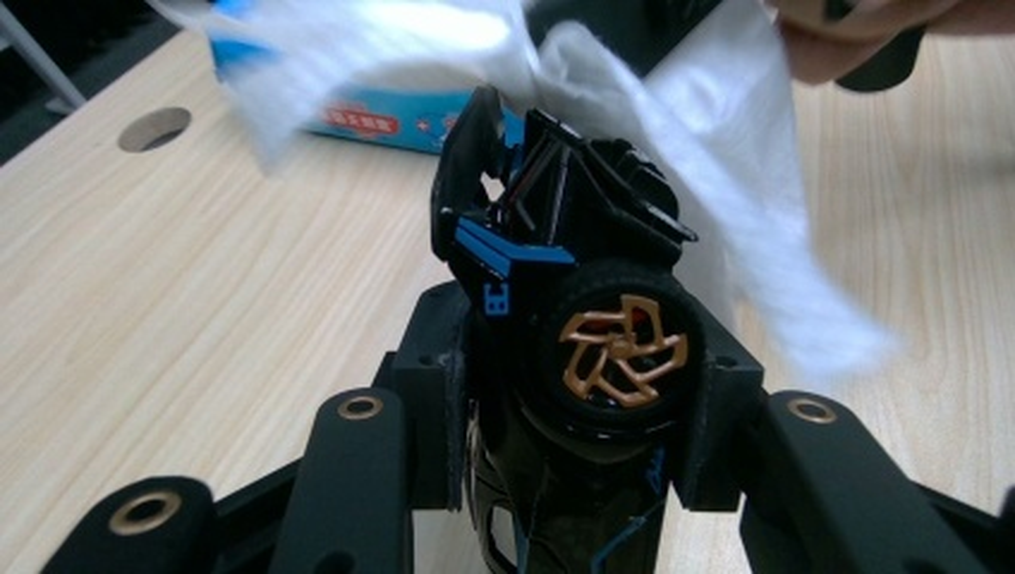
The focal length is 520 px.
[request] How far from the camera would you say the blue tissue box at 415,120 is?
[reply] Around 28.1 cm.
